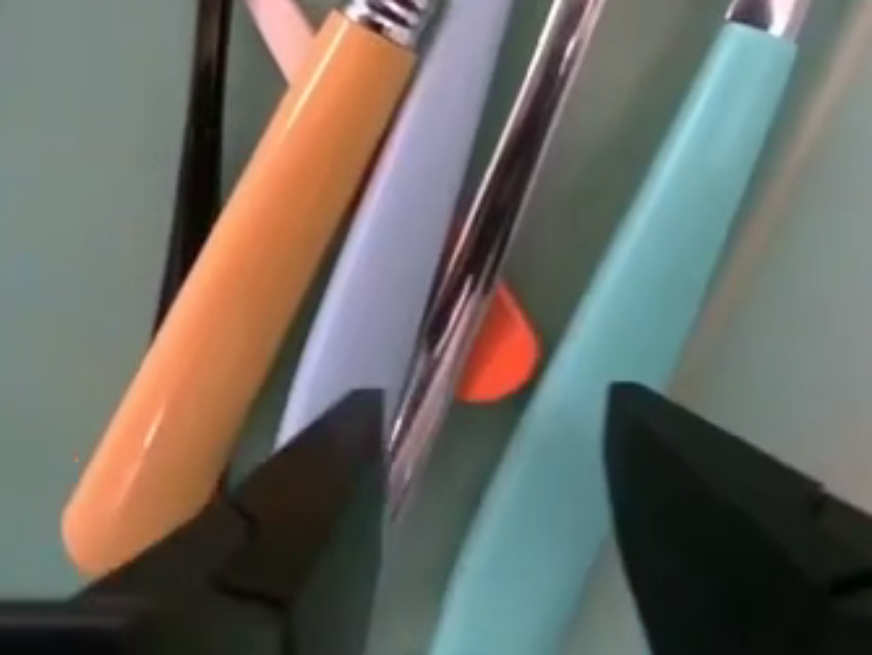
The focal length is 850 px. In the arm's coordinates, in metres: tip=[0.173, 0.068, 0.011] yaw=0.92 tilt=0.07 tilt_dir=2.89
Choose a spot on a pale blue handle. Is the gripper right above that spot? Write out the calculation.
Pale blue handle: at (400, 186)
Where the gripper would land: (489, 357)
Error right in the image ~ -0.013 m
Error up in the image ~ 0.028 m
Image right, in the arm's axes = (cos(yaw), sin(yaw)) = (cos(0.92), sin(0.92)) = (0.606, 0.796)
Image up, in the arm's axes = (-sin(yaw), cos(yaw)) = (-0.796, 0.606)
Move = error right * image right + error up * image up = -0.013 * (0.606, 0.796) + 0.028 * (-0.796, 0.606) = (-0.030, 0.007) m
New position = tip + move = (0.173, 0.068) + (-0.030, 0.007) = (0.143, 0.075) m
Length of the move = sqrt((-0.030)**2 + 0.007**2) = 0.031 m
Lined up (within 0.02 m)? 0.031 >= 0.02, so no
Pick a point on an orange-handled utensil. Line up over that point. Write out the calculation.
Orange-handled utensil: at (218, 290)
Where the gripper would land: (489, 357)
Error right in the image ~ -0.037 m
Error up in the image ~ 0.015 m
Image right, in the arm's axes = (cos(yaw), sin(yaw)) = (cos(0.92), sin(0.92)) = (0.606, 0.796)
Image up, in the arm's axes = (-sin(yaw), cos(yaw)) = (-0.796, 0.606)
Move = error right * image right + error up * image up = -0.037 * (0.606, 0.796) + 0.015 * (-0.796, 0.606) = (-0.034, -0.020) m
New position = tip + move = (0.173, 0.068) + (-0.034, -0.020) = (0.139, 0.048) m
Length of the move = sqrt((-0.034)**2 + (-0.020)**2) = 0.039 m
Already lined up (within 0.02 m)? 0.039 >= 0.02, so no
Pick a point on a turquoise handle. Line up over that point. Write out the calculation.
Turquoise handle: at (622, 345)
Where the gripper would land: (489, 357)
Error right in the image ~ 0.020 m
Error up in the image ~ 0.004 m
Image right, in the arm's axes = (cos(yaw), sin(yaw)) = (cos(0.92), sin(0.92)) = (0.606, 0.796)
Image up, in the arm's axes = (-sin(yaw), cos(yaw)) = (-0.796, 0.606)
Move = error right * image right + error up * image up = 0.020 * (0.606, 0.796) + 0.004 * (-0.796, 0.606) = (0.009, 0.018) m
New position = tip + move = (0.173, 0.068) + (0.009, 0.018) = (0.182, 0.086) m
Length of the move = sqrt(0.009**2 + 0.018**2) = 0.02012 m
Already lined up (within 0.02 m)? 0.02012 >= 0.02, so no
